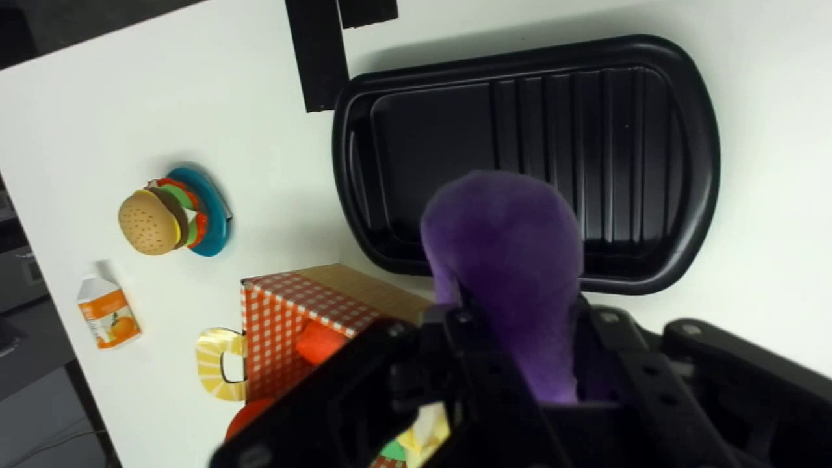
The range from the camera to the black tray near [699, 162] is 270 millimetres.
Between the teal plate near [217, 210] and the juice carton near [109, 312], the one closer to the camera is the teal plate.
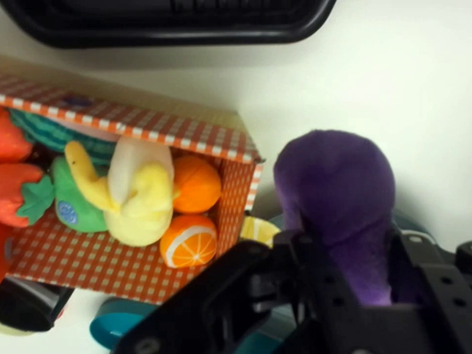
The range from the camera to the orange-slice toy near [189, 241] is 323 millimetres.
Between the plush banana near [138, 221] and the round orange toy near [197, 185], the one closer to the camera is the plush banana.
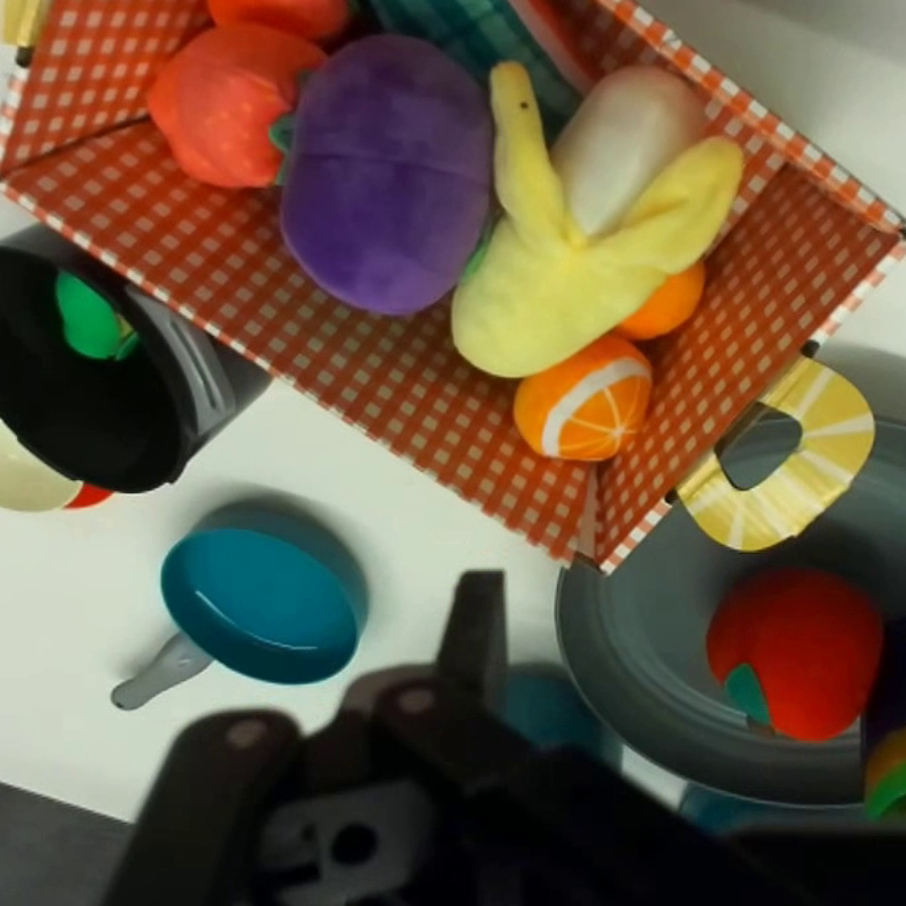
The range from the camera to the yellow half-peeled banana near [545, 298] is 324 millimetres.
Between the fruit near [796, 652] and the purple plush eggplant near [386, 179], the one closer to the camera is the purple plush eggplant.
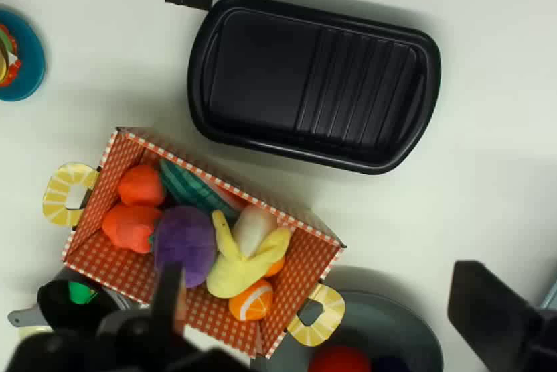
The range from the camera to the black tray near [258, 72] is 542 millimetres.
